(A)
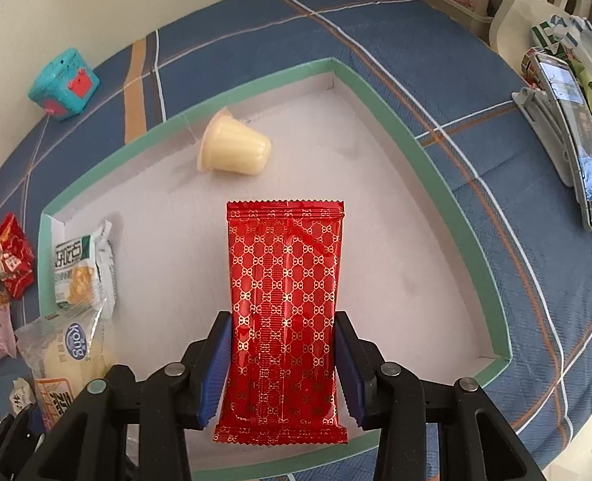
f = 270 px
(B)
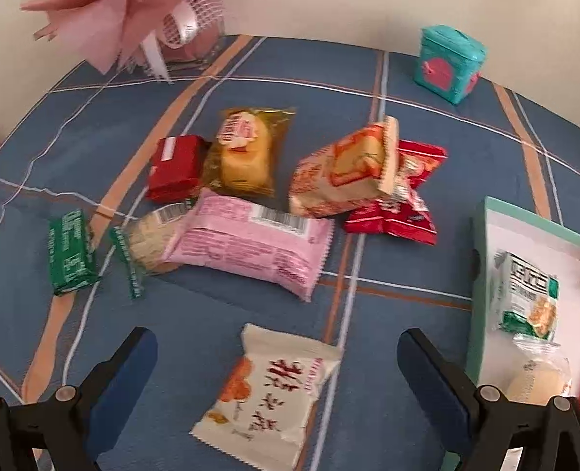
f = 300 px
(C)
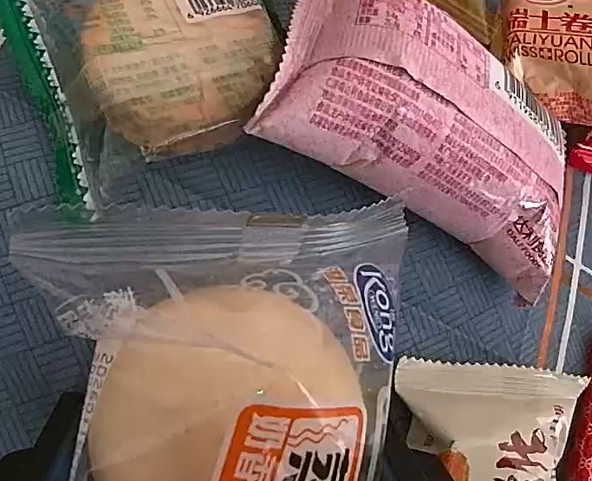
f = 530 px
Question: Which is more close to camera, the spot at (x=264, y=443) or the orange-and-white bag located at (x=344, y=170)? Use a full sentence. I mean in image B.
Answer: Of the spot at (x=264, y=443) and the orange-and-white bag located at (x=344, y=170), the lower depth value goes to the spot at (x=264, y=443).

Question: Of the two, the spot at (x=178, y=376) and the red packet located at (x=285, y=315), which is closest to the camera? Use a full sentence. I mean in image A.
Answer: From the camera's viewpoint, the closer of the spot at (x=178, y=376) and the red packet located at (x=285, y=315) is the spot at (x=178, y=376).

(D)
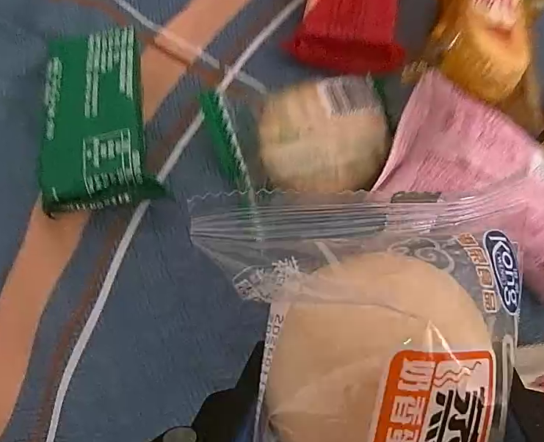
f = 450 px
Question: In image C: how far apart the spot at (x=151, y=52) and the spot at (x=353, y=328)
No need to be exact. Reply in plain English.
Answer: Straight-line distance, the spot at (x=151, y=52) to the spot at (x=353, y=328): 8 centimetres.

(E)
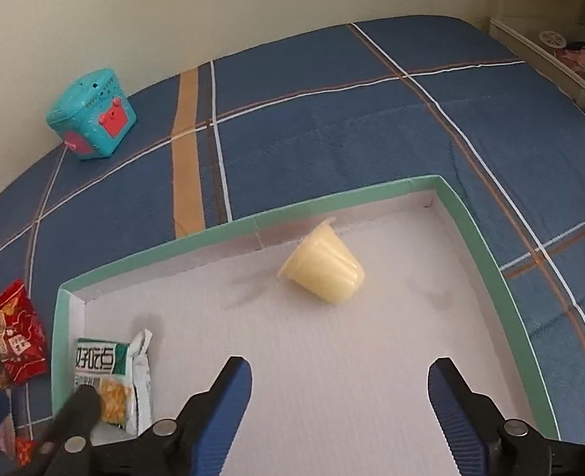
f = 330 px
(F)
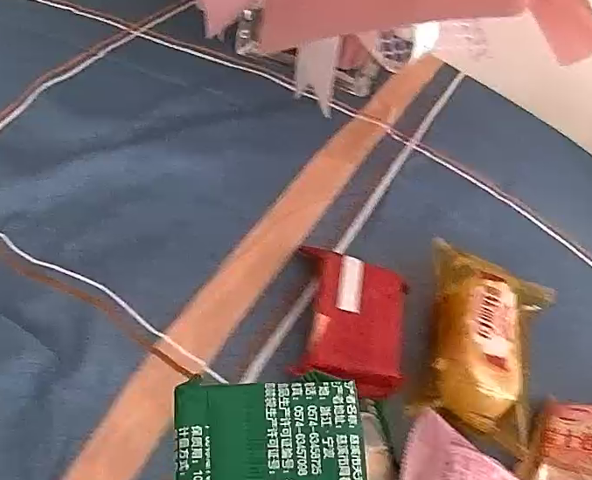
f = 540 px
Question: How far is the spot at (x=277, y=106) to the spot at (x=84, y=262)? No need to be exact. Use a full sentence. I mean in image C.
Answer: Measured point to point, the spot at (x=277, y=106) and the spot at (x=84, y=262) are 5 centimetres apart.

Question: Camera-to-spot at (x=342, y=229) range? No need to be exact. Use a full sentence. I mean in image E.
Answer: The spot at (x=342, y=229) lies at roughly 21 centimetres from the camera.

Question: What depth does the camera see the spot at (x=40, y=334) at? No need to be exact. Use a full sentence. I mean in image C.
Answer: The spot at (x=40, y=334) appears at a camera distance of 11 centimetres.

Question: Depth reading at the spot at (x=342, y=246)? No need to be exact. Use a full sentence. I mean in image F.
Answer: The distance between the lens and the spot at (x=342, y=246) is 29 centimetres.

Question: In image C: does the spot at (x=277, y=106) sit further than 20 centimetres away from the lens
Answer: No

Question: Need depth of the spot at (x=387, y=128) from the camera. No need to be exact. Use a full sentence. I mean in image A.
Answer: The spot at (x=387, y=128) lies at roughly 16 centimetres from the camera.

